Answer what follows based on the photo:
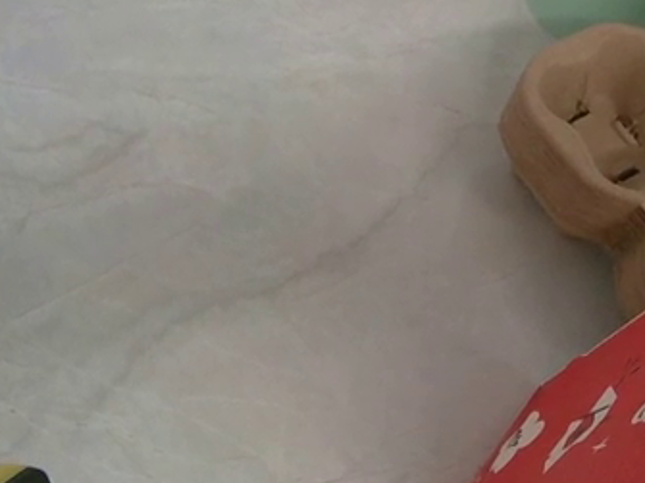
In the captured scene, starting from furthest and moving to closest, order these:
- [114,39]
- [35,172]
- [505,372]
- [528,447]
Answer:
1. [114,39]
2. [35,172]
3. [505,372]
4. [528,447]

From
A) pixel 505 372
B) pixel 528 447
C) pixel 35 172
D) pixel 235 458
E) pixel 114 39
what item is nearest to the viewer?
pixel 528 447

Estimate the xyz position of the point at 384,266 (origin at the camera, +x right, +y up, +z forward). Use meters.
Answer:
(0.035, -0.014, 0.428)

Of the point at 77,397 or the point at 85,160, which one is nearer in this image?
the point at 77,397

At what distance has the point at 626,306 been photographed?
374 mm

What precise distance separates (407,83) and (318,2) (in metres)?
0.085

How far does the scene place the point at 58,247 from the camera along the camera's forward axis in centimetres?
42.1

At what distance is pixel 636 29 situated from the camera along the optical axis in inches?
15.76

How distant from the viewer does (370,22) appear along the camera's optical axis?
503 millimetres

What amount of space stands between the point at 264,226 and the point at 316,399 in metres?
0.102

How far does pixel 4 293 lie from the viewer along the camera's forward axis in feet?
1.342

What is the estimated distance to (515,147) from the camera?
400 mm

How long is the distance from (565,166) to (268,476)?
211 millimetres

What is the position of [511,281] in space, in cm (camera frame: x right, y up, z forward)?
(10.9, -2.3, 42.8)

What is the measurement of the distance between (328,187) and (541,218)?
13.0 centimetres

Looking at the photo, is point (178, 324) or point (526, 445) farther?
point (178, 324)

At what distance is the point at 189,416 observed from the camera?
387 millimetres

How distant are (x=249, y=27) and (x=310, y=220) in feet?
0.471

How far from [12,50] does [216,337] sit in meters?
0.219

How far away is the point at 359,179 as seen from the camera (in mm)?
450

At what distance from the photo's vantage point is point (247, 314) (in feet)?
1.350

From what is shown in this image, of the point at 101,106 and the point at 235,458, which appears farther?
the point at 101,106

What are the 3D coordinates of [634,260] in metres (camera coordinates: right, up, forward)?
(0.158, -0.010, 0.367)
